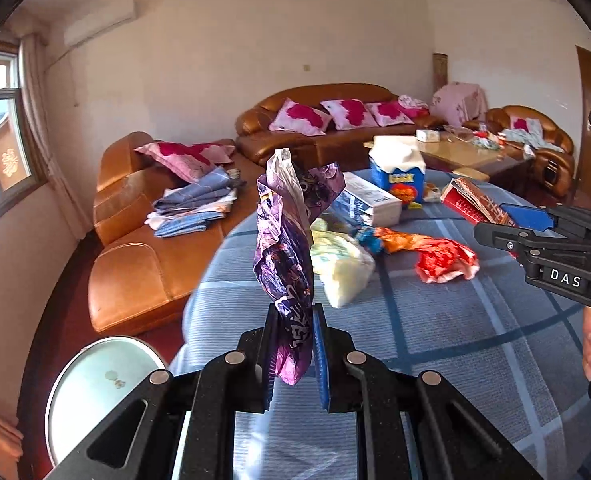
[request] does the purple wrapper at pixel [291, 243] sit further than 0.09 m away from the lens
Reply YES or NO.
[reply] YES.
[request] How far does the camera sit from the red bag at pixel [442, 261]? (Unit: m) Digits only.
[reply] 0.216
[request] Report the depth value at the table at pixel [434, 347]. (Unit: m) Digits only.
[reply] 0.166
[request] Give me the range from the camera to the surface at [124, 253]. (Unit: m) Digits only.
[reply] 0.800
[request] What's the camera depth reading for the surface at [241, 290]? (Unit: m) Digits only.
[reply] 0.246
